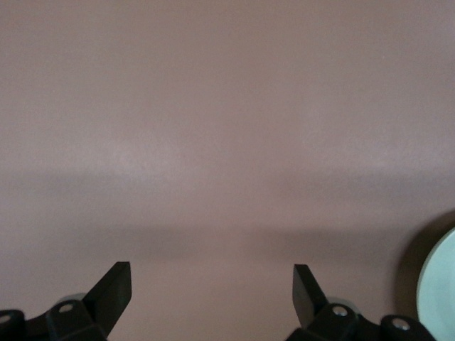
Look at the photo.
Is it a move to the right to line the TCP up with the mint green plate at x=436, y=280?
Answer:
yes
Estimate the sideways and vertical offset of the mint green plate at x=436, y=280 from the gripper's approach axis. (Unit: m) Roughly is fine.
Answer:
0.23 meters to the right and 0.06 meters down
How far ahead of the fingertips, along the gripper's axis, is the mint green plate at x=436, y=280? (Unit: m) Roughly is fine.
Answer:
0.12 meters
